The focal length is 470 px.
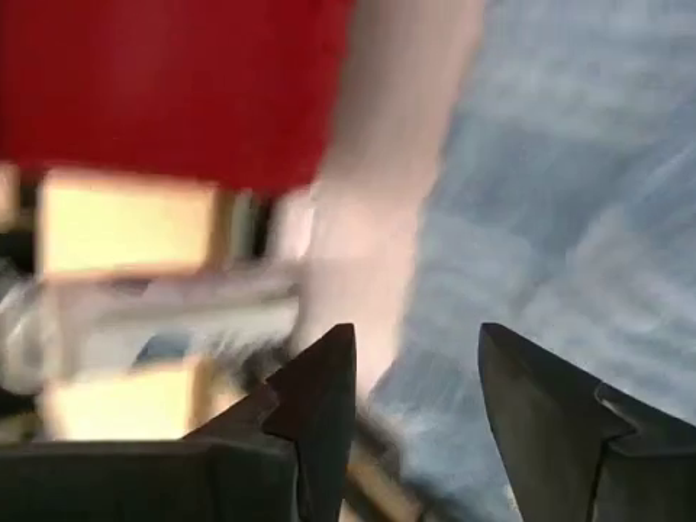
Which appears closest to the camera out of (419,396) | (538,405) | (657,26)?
(538,405)

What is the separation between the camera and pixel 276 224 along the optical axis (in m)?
0.407

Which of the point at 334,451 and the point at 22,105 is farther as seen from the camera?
the point at 22,105

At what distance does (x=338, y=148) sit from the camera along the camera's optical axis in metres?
0.342

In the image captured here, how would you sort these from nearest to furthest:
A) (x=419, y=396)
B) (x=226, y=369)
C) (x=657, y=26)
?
(x=657, y=26), (x=419, y=396), (x=226, y=369)

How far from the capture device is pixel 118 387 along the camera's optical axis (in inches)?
25.40

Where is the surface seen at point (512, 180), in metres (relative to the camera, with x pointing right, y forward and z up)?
(0.085, 0.239, 0.042)

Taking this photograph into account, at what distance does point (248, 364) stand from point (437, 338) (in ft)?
0.658

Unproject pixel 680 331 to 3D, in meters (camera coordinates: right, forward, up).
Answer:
(0.138, 0.186, -0.029)

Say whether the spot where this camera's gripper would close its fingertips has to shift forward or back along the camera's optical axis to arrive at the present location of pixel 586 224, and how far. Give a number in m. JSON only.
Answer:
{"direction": "forward", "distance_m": 0.105}

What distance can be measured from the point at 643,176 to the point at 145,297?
0.301m

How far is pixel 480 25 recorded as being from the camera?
0.245 m

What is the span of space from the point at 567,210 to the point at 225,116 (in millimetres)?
193

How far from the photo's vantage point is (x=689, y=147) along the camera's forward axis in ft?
0.595

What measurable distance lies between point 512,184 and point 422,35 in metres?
0.111

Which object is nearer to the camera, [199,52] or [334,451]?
[334,451]

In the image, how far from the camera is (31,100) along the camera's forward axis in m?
0.211

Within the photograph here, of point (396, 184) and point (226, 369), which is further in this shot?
point (226, 369)

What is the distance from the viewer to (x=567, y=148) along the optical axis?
0.217 m

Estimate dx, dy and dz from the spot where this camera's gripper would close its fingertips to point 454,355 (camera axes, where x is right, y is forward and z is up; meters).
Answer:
(0.047, 0.166, -0.036)

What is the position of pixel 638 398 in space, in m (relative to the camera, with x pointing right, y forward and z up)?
(0.129, 0.200, -0.061)

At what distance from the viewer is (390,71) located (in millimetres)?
299

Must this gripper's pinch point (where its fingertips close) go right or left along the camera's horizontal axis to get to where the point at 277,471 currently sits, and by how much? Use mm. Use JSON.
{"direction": "left", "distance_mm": 24}

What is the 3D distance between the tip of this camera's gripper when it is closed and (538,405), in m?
0.039

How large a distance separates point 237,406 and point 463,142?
0.223 metres

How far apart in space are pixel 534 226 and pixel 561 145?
0.041m

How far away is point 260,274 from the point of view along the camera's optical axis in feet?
1.260
